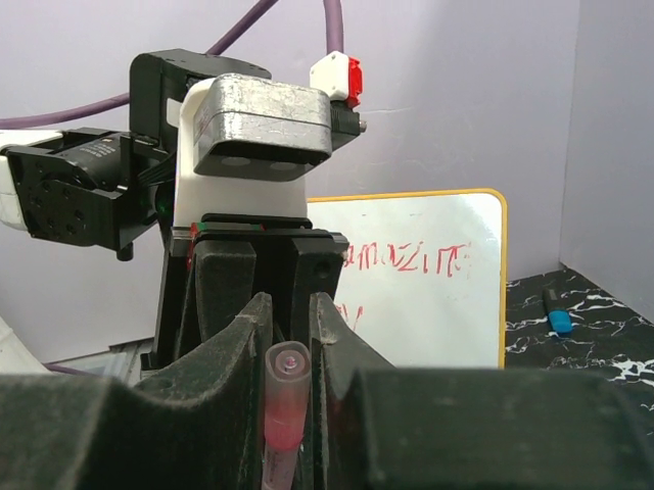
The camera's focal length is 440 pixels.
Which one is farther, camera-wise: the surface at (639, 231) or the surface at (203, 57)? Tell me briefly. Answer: The surface at (639, 231).
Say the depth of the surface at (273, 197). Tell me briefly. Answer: Looks like 184 millimetres.
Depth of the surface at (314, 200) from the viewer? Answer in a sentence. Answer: That's 606 millimetres.
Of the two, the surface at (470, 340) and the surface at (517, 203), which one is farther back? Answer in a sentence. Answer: That would be the surface at (517, 203).
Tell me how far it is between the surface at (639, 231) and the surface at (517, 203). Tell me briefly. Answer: Approximately 195 millimetres.
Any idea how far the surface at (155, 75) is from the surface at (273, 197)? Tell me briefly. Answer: Just about 91 millimetres.
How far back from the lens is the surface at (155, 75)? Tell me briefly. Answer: Roughly 211 millimetres from the viewpoint.
